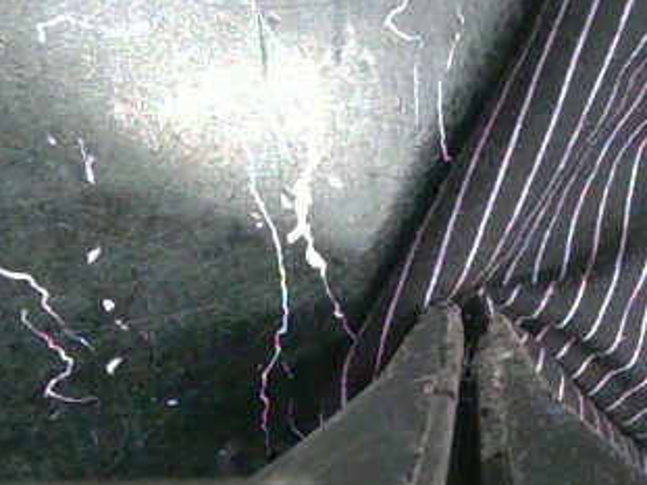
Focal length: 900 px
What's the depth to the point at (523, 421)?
3.6 inches from the camera.
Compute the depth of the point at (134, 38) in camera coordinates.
That's 4.7 inches.
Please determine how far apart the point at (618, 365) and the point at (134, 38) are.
Best guess: 4.0 inches.
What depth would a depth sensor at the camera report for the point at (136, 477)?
5.5 inches or so.
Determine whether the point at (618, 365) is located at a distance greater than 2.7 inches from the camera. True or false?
true
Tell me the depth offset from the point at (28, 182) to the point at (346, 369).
1.3 inches behind.
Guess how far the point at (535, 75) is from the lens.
The point at (535, 75) sits about 5.7 inches away.
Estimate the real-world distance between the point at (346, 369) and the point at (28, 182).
It comes to 2.3 inches.
